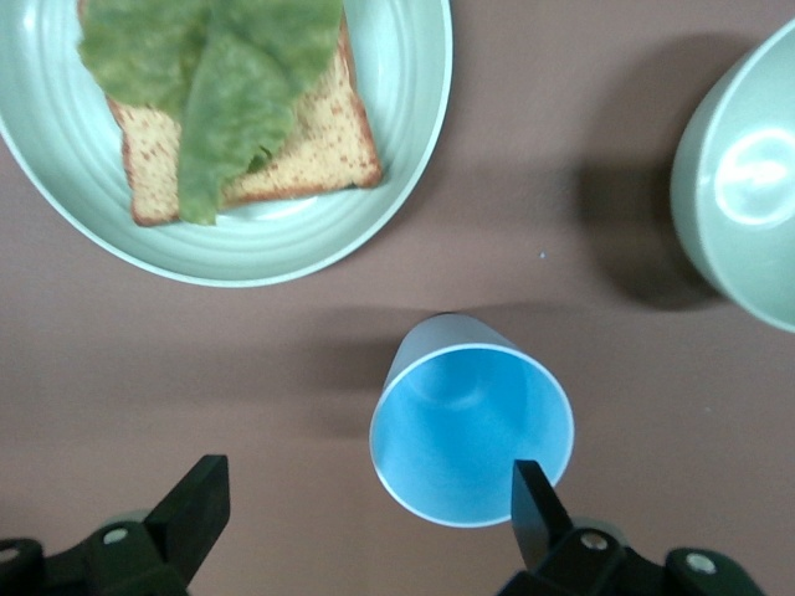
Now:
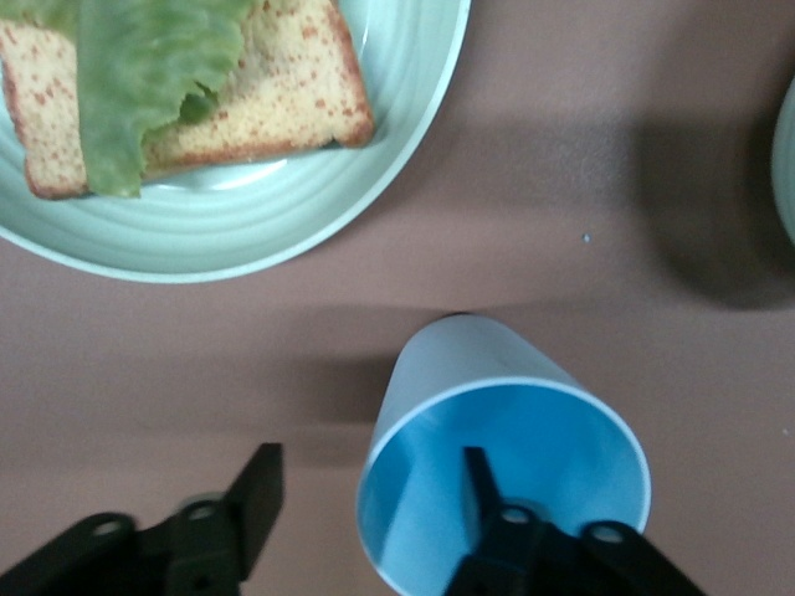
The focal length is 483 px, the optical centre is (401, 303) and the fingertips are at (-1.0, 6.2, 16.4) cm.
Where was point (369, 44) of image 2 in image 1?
[378, 115]
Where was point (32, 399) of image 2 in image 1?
[112, 380]
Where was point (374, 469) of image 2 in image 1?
[383, 409]
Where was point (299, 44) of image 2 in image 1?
[330, 118]
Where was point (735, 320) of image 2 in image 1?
[660, 319]
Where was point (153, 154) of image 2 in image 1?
[223, 194]
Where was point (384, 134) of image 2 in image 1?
[388, 179]
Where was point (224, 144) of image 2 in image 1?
[274, 187]
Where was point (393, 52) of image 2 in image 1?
[395, 121]
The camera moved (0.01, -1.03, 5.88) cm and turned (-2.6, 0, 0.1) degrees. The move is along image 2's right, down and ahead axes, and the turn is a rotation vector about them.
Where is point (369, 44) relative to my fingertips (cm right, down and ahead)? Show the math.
Same point in image 1: (378, 115)
Lens distortion: small
With the camera's turn undone = (378, 115) rotated by (2.6, 0, -0.1) degrees = (377, 89)
Parallax in y = 89 − 44 = 45 px
Pixels from centre = 89 − 303 = -214 px
Depth = (focal length × move down − pixels from centre × move ahead) ÷ parallax = (483 × (-1.03) − (-214) × 5.88) ÷ 45 = (-497.49 − (-1258.32)) ÷ 45 = 760.83 ÷ 45 = 16.9 cm
Right of the camera = (x − centre x) × depth ÷ focal length = (369 − 401) × 16.9 ÷ 483 = -1.1 cm
Down from the camera = (y − centre y) × depth ÷ focal length = (44 − 303) × 16.9 ÷ 483 = -9.1 cm
From the fingertips = (right, down, depth) − fingertips = (-1.1, -9.1, 16.9) − (-1.0, 6.2, 16.4) = (-0.1, -15.3, 0.5) cm
Between the fingers? no
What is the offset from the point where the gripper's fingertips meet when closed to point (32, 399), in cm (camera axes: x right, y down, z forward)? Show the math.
Same point in image 1: (112, 380)
Lens distortion: small
With the camera's turn undone = (112, 380) rotated by (2.6, 0, -0.1) degrees = (114, 358)
Parallax in x = 114 − 32 = 82 px
Pixels from centre = 114 − 401 = -287 px
Depth = (focal length × move right − pixels from centre × move ahead) ÷ parallax = (483 × 0.01 − (-287) × 5.88) ÷ 82 = (4.83 − (-1687.56)) ÷ 82 = 1692.39 ÷ 82 = 20.6 cm
Right of the camera ≈ -15.9 cm
Down from the camera ≈ 4.1 cm
From the fingertips = (right, down, depth) − fingertips = (-15.9, 4.1, 20.6) − (-1.0, 6.2, 16.4) = (-14.9, -2.1, 4.2) cm
Between the fingers? no
